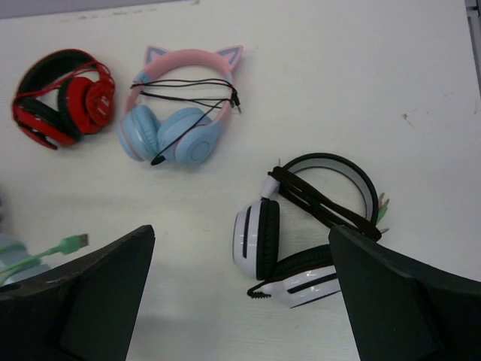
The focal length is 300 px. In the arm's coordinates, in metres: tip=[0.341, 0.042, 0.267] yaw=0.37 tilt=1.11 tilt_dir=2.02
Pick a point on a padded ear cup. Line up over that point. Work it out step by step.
Padded ear cup: at (316, 257)
Spot straight below the gripper: (269, 246)
Offset right in the picture: about 0.050 m
Offset up in the picture: about -0.013 m
Picture right, in the arm's axes = (cos(yaw), sin(yaw)) = (cos(0.37), sin(0.37)) = (0.932, 0.362)
Picture up, in the arm's axes = (-sin(yaw), cos(yaw)) = (-0.362, 0.932)
Move = offset right * picture right + offset up * picture up = 0.050 * (0.932, 0.362) + (-0.013) * (-0.362, 0.932) = (0.051, 0.006) m
Target = tip + move = (0.341, 0.042) + (0.051, 0.006) = (0.392, 0.048) m
Length of the move = sqrt(0.051^2 + 0.006^2) = 0.051 m
Lined up already (within 0.02 m)? 0.051 >= 0.02, so no
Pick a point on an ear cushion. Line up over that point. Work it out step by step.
Ear cushion: at (267, 236)
Spot straight below the gripper: (269, 246)
Offset right in the picture: about -0.002 m
Offset up in the picture: about 0.011 m
Picture right, in the arm's axes = (cos(yaw), sin(yaw)) = (cos(0.37), sin(0.37)) = (0.932, 0.362)
Picture up, in the arm's axes = (-sin(yaw), cos(yaw)) = (-0.362, 0.932)
Move = offset right * picture right + offset up * picture up = -0.002 * (0.932, 0.362) + 0.011 * (-0.362, 0.932) = (-0.006, 0.010) m
Target = tip + move = (0.341, 0.042) + (-0.006, 0.010) = (0.335, 0.052) m
Length of the move = sqrt((-0.006)^2 + 0.010^2) = 0.012 m
Lined up already (within 0.02 m)? 0.012 < 0.02, so yes
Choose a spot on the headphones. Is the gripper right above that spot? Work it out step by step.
Headphones: at (84, 99)
Spot straight below the gripper: (269, 246)
Offset right in the picture: about -0.273 m
Offset up in the picture: about 0.221 m
Picture right, in the arm's axes = (cos(yaw), sin(yaw)) = (cos(0.37), sin(0.37)) = (0.932, 0.362)
Picture up, in the arm's axes = (-sin(yaw), cos(yaw)) = (-0.362, 0.932)
Move = offset right * picture right + offset up * picture up = -0.273 * (0.932, 0.362) + 0.221 * (-0.362, 0.932) = (-0.334, 0.107) m
Target = tip + move = (0.341, 0.042) + (-0.334, 0.107) = (0.007, 0.149) m
Length of the move = sqrt((-0.334)^2 + 0.107^2) = 0.351 m
Lined up (within 0.02 m)? 0.351 >= 0.02, so no
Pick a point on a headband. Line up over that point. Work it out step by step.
Headband: at (161, 60)
Spot straight below the gripper: (269, 246)
Offset right in the picture: about -0.175 m
Offset up in the picture: about 0.307 m
Picture right, in the arm's axes = (cos(yaw), sin(yaw)) = (cos(0.37), sin(0.37)) = (0.932, 0.362)
Picture up, in the arm's axes = (-sin(yaw), cos(yaw)) = (-0.362, 0.932)
Move = offset right * picture right + offset up * picture up = -0.175 * (0.932, 0.362) + 0.307 * (-0.362, 0.932) = (-0.274, 0.223) m
Target = tip + move = (0.341, 0.042) + (-0.274, 0.223) = (0.067, 0.265) m
Length of the move = sqrt((-0.274)^2 + 0.223^2) = 0.353 m
Lined up already (within 0.02 m)? 0.353 >= 0.02, so no
